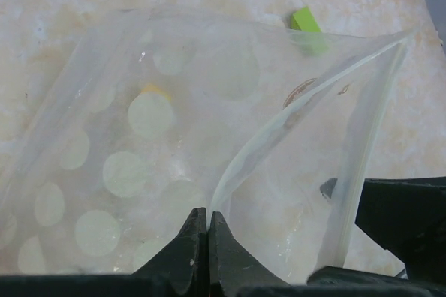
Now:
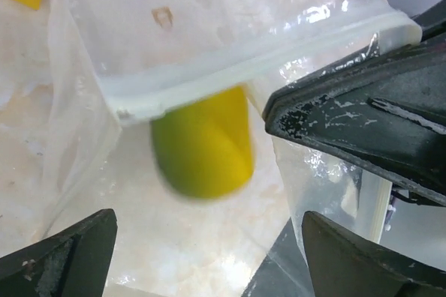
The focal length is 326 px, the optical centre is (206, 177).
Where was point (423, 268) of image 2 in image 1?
on the gripper
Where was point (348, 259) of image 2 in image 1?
on the gripper
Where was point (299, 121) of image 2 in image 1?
moved
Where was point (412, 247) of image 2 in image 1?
out of view
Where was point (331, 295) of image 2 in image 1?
on the gripper
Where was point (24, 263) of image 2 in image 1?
on the gripper
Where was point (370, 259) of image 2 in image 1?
on the gripper
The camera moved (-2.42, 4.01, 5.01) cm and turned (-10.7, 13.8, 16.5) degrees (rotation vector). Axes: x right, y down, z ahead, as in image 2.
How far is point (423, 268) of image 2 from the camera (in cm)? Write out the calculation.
Match in image 1: it moves with the camera, so can't triangulate
Depth by eye ≈ 8.4 cm
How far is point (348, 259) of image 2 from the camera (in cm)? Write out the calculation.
Match in image 1: it moves with the camera, so can't triangulate
Depth by eye ≈ 9.9 cm
